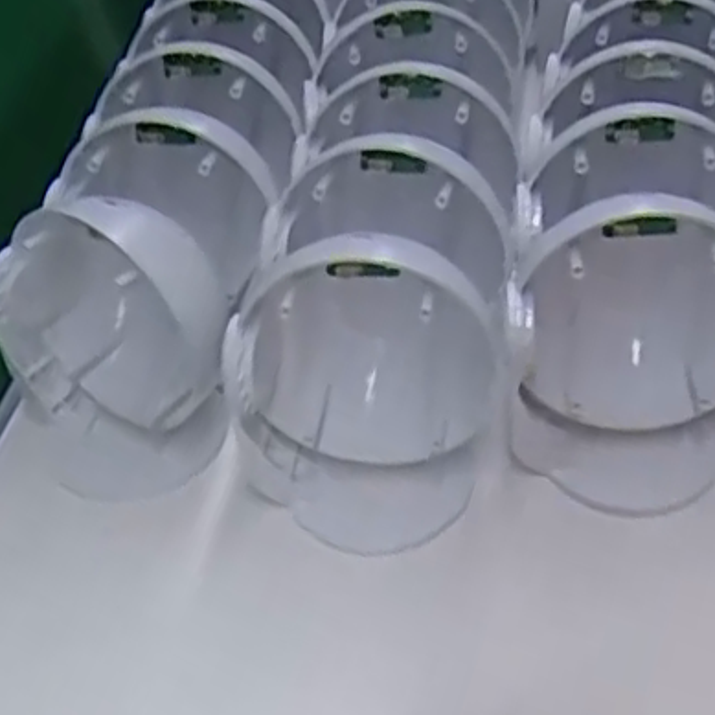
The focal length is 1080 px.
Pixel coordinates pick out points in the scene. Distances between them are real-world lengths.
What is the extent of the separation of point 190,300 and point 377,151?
0.346 ft

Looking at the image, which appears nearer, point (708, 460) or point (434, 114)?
point (708, 460)

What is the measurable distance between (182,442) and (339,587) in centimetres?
10.2

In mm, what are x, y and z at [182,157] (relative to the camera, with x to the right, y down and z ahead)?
(-83, -96, 518)

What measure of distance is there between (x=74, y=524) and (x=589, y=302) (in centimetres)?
25.1

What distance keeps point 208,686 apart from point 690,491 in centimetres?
22.4

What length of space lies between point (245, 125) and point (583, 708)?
324 mm

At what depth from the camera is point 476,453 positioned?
1.576 ft

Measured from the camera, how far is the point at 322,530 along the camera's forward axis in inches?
18.51

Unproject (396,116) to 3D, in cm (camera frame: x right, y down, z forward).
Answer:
(1.9, -11.7, 52.2)

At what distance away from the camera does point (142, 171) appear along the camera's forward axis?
0.526 m

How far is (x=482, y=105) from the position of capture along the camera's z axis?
0.508 meters

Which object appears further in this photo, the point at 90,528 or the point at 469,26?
the point at 469,26

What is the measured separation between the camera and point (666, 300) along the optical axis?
463mm

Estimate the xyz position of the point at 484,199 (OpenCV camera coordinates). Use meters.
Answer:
(0.056, -0.070, 0.476)

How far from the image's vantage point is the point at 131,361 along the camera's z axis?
0.507 m

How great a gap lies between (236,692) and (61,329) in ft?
0.622

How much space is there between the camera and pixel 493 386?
18.92 inches

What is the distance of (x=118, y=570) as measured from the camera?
47.2cm

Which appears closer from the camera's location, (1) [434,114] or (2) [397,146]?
(2) [397,146]

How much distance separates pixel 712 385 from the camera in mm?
467
